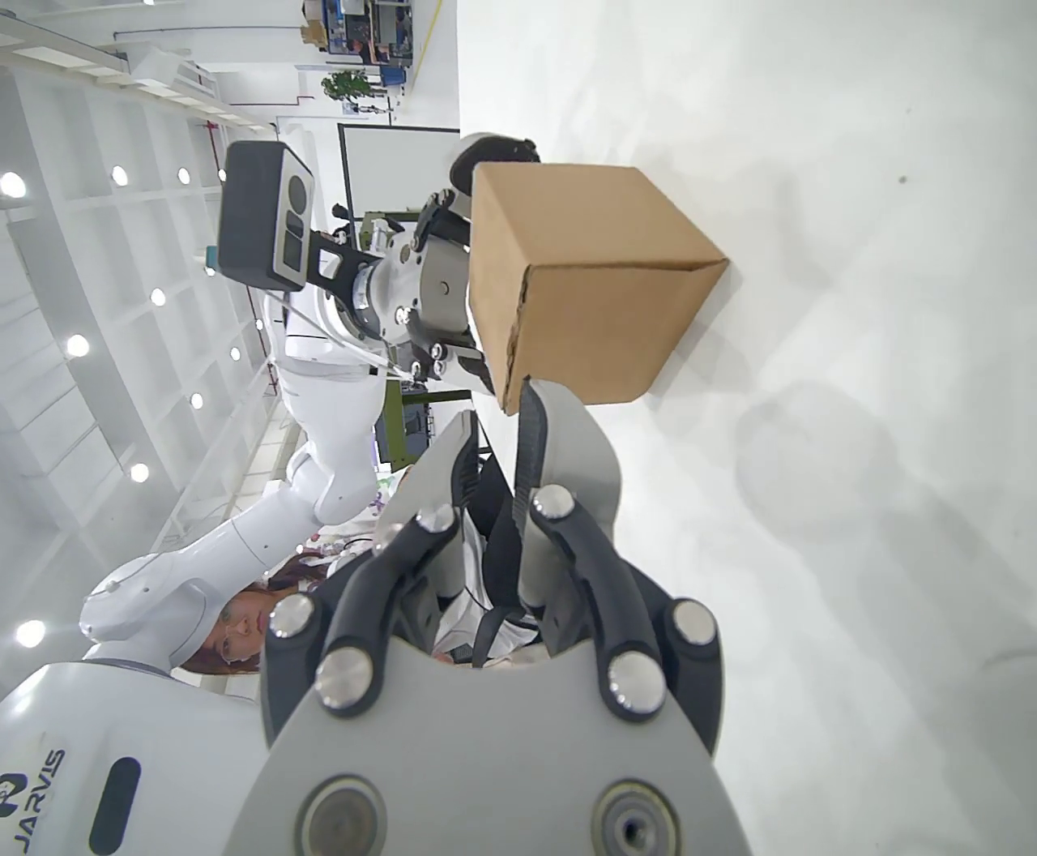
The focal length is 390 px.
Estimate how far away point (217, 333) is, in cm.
546.7
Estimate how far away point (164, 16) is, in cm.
336.1
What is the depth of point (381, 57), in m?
3.797
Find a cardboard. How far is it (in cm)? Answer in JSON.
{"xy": [588, 275], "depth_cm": 13.2}
